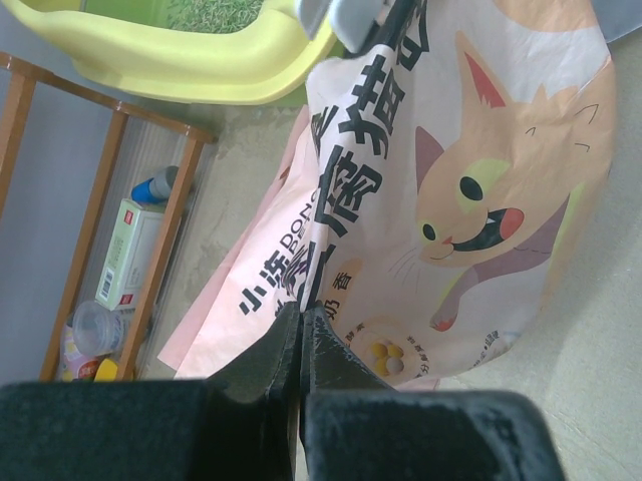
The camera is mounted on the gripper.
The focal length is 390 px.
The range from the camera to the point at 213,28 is 41.5 cm.
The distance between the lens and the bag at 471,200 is 16.1 cm.
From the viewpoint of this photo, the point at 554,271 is 19.4 cm away.
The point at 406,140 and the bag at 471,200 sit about 4.1 cm from each other.
